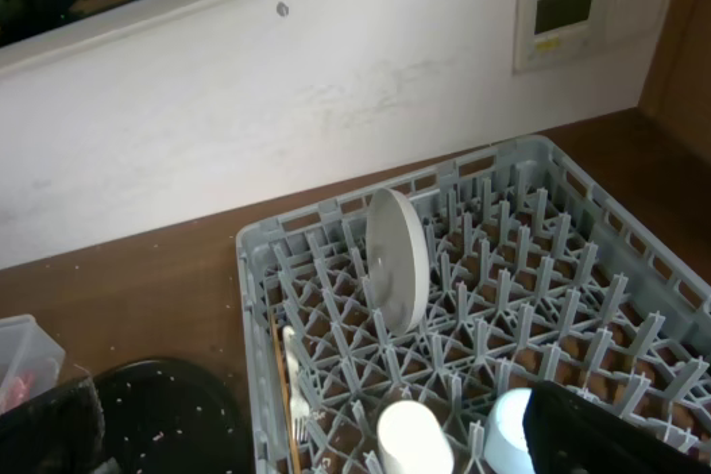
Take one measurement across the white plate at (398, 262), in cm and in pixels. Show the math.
True size ≈ 17.0 cm
Opposite edges: (390, 189), (406, 332)
Apparent size = sqrt((406 - 390)^2 + (332 - 189)^2) = 144 px
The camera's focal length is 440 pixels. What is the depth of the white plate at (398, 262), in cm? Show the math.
Depth = focal length * true size / apparent size = 440 * 17.0 / 144 = 51.9 cm
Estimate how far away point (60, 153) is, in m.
0.78
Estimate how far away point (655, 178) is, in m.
0.67
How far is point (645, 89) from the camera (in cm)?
76.0
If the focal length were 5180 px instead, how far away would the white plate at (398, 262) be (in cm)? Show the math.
Depth = focal length * true size / apparent size = 5180 * 17.0 / 144 = 611.5 cm
